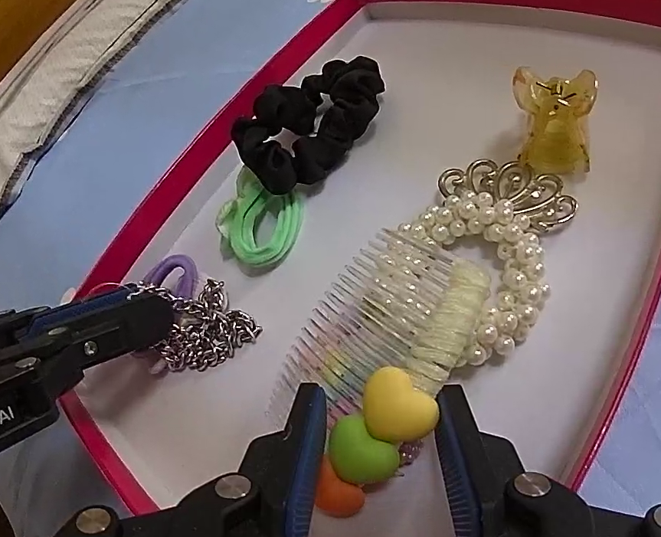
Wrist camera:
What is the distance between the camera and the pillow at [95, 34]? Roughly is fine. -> It's roughly 18 in from the lens.
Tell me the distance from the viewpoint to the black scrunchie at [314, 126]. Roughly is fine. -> Around 8 in.
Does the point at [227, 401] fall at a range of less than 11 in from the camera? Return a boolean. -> True
